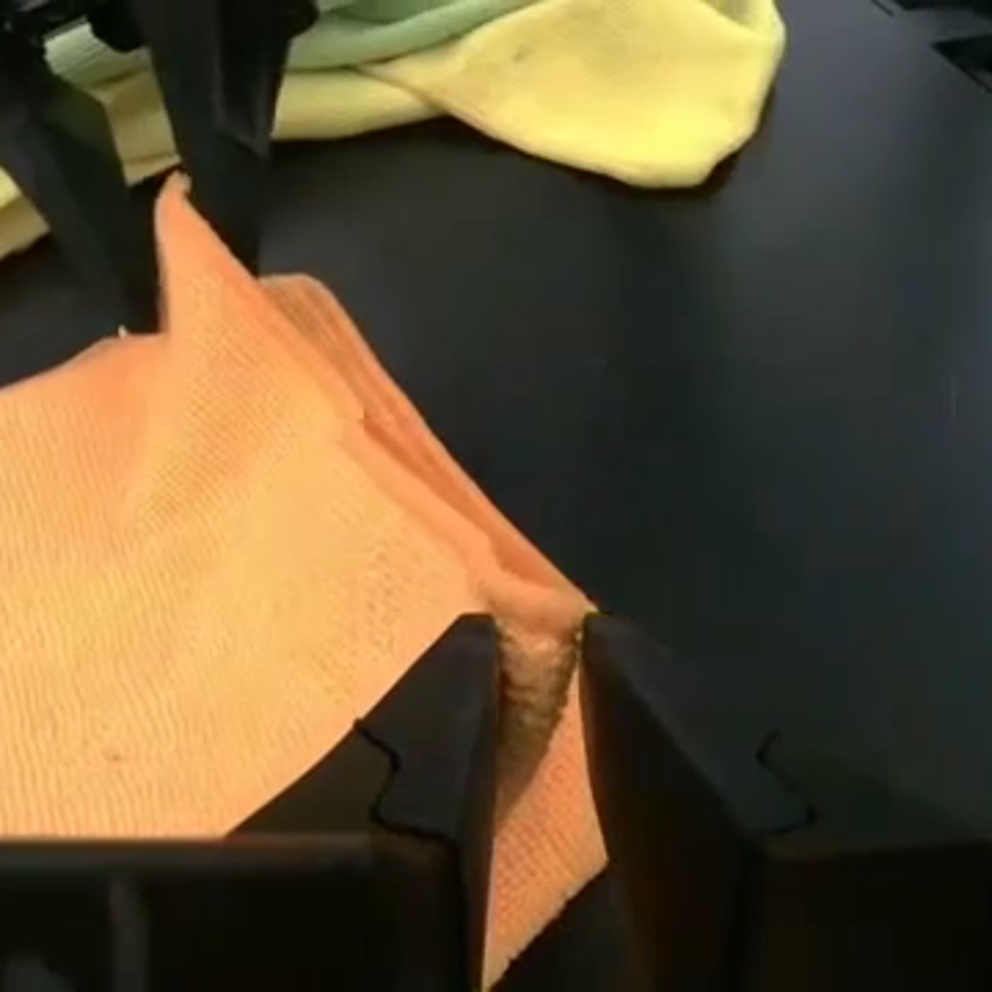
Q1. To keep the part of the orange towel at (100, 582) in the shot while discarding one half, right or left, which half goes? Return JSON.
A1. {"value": "right"}

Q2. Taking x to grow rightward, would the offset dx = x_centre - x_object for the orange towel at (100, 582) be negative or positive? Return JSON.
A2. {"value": "positive"}

